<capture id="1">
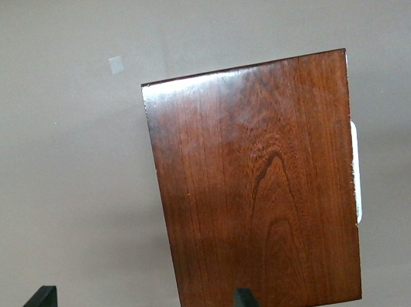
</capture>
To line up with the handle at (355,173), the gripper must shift right.
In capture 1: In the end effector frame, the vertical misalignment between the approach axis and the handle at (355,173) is 5.2 cm up.
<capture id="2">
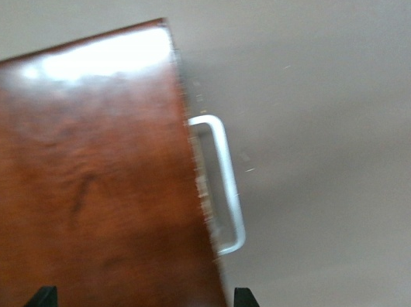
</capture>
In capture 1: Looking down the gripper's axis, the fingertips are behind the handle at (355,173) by 23.2 cm.
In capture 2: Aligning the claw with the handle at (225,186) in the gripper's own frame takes 11.1 cm right and 2.3 cm up.
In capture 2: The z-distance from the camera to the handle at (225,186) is 49.9 cm.
